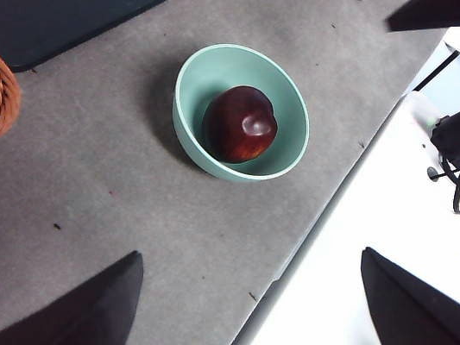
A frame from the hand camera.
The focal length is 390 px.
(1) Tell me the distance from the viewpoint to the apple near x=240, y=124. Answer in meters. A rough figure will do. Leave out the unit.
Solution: 0.31
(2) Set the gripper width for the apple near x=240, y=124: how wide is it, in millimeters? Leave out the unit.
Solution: 62
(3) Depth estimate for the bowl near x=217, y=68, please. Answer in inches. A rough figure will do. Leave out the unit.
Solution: 14
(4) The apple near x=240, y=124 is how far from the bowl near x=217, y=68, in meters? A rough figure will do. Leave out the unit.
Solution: 0.07
